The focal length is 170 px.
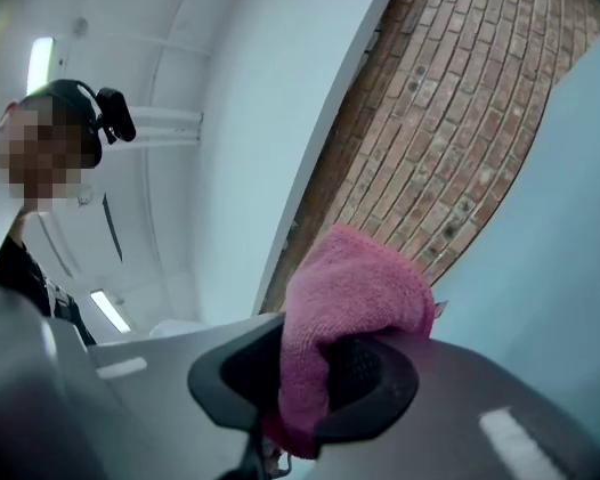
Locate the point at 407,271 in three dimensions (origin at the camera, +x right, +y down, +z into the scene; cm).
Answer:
(5.7, 1.8, 8.1)

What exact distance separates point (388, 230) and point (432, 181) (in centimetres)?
23.5

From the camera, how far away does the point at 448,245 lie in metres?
0.459

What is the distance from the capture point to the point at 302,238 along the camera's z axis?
918mm

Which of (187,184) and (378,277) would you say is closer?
(378,277)

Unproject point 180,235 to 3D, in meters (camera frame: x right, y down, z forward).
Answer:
(-1.839, -0.051, 2.370)

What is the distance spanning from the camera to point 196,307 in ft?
11.401

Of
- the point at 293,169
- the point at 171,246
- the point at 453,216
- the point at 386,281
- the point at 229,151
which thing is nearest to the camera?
the point at 386,281

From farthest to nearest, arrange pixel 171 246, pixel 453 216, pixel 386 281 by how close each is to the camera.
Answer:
1. pixel 171 246
2. pixel 453 216
3. pixel 386 281

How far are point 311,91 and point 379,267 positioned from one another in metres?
0.737

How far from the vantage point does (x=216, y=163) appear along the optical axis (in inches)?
47.78

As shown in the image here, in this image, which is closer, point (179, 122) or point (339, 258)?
point (339, 258)

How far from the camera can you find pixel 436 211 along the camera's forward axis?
1.534 ft

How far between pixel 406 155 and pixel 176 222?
8.990 feet

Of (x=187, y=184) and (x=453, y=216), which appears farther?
(x=187, y=184)

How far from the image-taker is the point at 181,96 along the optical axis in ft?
3.802

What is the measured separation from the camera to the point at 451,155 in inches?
15.41

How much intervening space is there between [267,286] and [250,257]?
0.264m

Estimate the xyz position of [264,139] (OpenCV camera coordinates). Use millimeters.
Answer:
(-185, -502, 775)

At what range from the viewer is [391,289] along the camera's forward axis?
0.077m

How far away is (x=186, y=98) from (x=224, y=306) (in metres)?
2.201

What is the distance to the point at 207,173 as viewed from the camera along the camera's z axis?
54.48 inches

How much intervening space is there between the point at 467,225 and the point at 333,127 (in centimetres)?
63.6
